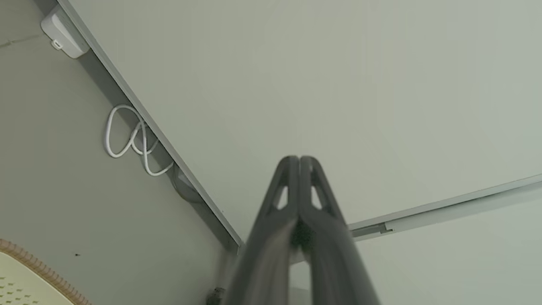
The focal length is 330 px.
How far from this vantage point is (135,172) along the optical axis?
806 millimetres

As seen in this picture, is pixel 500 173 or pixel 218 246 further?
pixel 218 246

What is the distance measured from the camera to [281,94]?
0.720m

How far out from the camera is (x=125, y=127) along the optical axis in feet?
2.697

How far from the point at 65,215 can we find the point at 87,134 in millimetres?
178

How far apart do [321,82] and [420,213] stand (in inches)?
18.64

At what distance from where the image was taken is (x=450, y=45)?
2.014 feet

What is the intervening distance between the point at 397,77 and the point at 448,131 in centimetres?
18.9

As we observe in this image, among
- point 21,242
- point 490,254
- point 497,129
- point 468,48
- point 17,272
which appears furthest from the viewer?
point 490,254

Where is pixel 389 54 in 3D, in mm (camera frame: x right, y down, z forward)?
(243, -200, 642)

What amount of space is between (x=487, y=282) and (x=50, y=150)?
1.220 meters

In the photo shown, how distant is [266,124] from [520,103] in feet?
1.867

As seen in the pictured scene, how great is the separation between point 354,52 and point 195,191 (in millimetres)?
586

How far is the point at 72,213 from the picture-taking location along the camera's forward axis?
0.630m

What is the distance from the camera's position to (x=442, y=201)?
32.76 inches

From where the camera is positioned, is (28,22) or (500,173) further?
(500,173)

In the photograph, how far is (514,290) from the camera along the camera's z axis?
98.4 cm

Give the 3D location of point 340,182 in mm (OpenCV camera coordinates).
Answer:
(181, 77, 832)

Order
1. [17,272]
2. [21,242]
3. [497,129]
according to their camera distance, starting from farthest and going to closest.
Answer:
[497,129]
[21,242]
[17,272]

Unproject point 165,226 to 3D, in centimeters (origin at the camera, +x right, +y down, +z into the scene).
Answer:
(-25.5, 18.1, 84.2)

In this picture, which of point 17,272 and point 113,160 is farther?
point 113,160

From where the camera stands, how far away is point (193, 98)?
0.751 metres

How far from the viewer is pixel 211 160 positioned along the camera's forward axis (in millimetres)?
843
